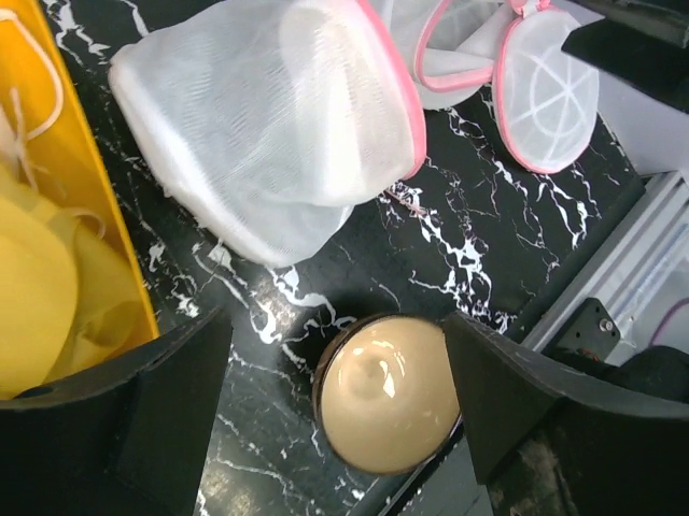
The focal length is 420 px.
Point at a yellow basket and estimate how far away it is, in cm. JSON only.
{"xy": [66, 149], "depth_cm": 29.7}
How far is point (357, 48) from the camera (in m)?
0.223
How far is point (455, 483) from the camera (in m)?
0.425
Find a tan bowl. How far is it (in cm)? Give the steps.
Position in the image: (385, 405)
Edge pixels: (367, 318), (400, 472)
Size in the image = sqrt((400 - 367)**2 + (472 - 318)**2) = 157 px
Actual size ~ 12.9 cm
Depth = focal length * actual size / size in the image = 420 * 12.9 / 157 = 34.5 cm
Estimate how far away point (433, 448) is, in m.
0.345
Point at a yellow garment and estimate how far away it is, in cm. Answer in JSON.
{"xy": [70, 301], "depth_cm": 26.5}
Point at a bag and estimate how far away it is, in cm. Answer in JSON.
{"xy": [273, 113], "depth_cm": 22.6}
